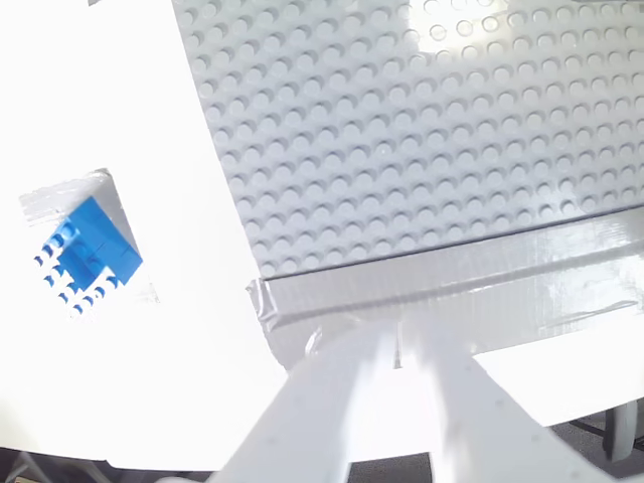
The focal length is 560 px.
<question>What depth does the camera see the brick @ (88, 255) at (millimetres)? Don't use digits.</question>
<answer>One hundred sixty-nine millimetres.</answer>
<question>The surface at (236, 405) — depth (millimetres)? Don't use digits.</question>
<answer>Two hundred twenty millimetres.</answer>
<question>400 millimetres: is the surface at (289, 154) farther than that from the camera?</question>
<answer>No.</answer>
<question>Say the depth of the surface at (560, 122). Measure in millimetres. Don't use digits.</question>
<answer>One hundred sixty millimetres.</answer>
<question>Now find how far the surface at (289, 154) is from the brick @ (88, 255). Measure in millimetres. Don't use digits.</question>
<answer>Seventy-nine millimetres.</answer>
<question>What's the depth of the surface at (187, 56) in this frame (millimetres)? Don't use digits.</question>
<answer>One hundred sixty millimetres.</answer>
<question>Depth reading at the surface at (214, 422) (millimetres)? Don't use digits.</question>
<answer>Two hundred twenty-five millimetres.</answer>
